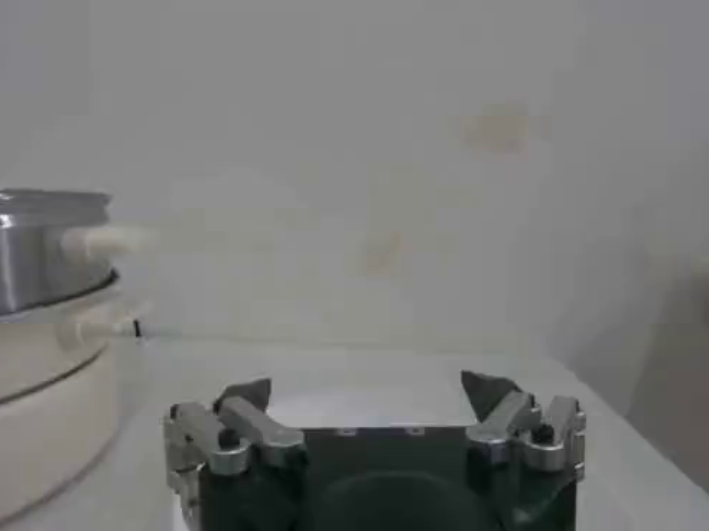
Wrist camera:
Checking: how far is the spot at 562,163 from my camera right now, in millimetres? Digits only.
654
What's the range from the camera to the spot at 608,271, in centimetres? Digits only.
67.9
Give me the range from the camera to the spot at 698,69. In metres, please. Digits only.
0.631
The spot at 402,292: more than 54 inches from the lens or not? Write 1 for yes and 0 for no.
0
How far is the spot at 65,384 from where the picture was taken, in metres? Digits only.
0.341
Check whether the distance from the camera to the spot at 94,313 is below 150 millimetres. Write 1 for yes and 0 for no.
0
